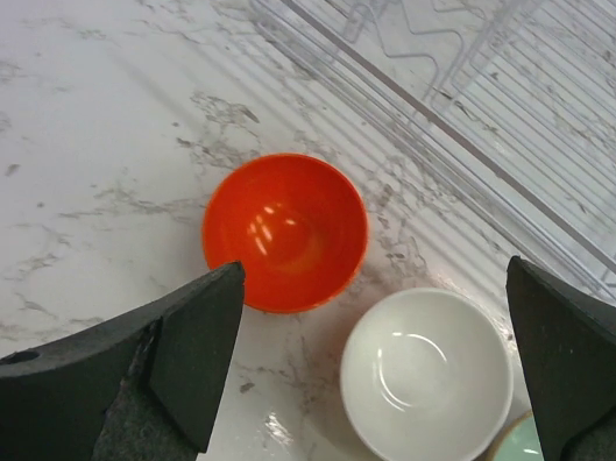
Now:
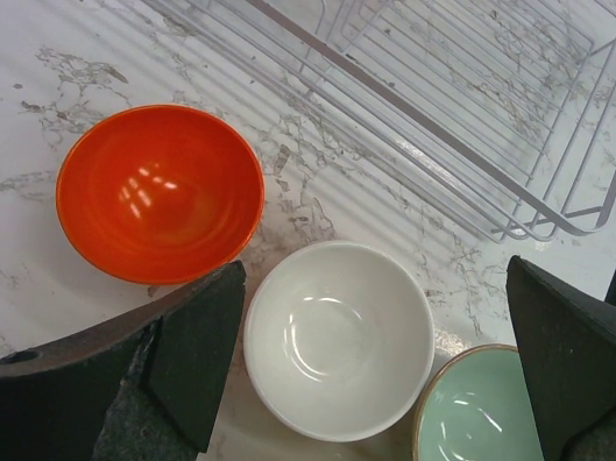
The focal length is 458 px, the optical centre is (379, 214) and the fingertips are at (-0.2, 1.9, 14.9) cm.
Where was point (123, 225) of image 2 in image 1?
[249, 254]
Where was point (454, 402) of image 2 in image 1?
[524, 450]
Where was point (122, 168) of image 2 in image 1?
[252, 205]
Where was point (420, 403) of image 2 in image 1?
[494, 447]
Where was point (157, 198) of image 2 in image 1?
[277, 233]
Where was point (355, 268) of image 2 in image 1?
[443, 311]
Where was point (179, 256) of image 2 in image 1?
[292, 286]
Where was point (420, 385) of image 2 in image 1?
[496, 430]
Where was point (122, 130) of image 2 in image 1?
[255, 174]
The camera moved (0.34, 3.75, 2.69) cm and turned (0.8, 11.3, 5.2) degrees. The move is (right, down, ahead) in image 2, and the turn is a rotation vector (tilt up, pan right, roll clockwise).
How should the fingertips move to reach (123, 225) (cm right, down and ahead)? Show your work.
Same point in image 1: (249, 254)
Lens distortion: small
With the camera's turn undone = (249, 254) rotated by (-0.8, -11.3, -5.2) degrees = (149, 281)
Shift in y = 281 − 225 = 56 px
Pixels from centre = 281 − 214 = 67 px
Depth = (focal length × move down − pixels from centre × move ahead) ÷ shift = (458 × 3.75 − 67 × 2.69) ÷ 56 = (1717.5 − 180.23) ÷ 56 = 1537.27 ÷ 56 = 27.5 cm
Right of the camera = (x − centre x) × depth ÷ focal length = (123 − 379) × 27.5 ÷ 458 = -15.4 cm
Down from the camera = (y − centre y) × depth ÷ focal length = (225 − 214) × 27.5 ÷ 458 = 0.7 cm
Offset = (right, down, depth) − fingertips = (-15.4, 0.7, 27.5) − (-0.2, 1.9, 14.9) = (-15.2, -1.2, 12.6) cm
Is that point where the fingertips would close? no
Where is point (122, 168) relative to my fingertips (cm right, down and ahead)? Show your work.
Same point in image 1: (252, 205)
Lens distortion: small
With the camera's turn undone = (252, 205) rotated by (-0.8, -11.3, -5.2) degrees = (148, 228)
Shift in y = 228 − 168 = 60 px
Pixels from centre = 228 − 214 = 14 px
Depth = (focal length × move down − pixels from centre × move ahead) ÷ shift = (458 × 3.75 − 14 × 2.69) ÷ 60 = (1717.5 − 37.66) ÷ 60 = 1679.84 ÷ 60 = 28.0 cm
Right of the camera ≈ -15.9 cm
Down from the camera ≈ -2.9 cm
Offset = (right, down, depth) − fingertips = (-15.9, -2.9, 28.0) − (-0.2, 1.9, 14.9) = (-15.7, -4.8, 13.1) cm
Is that point where the fingertips would close? no
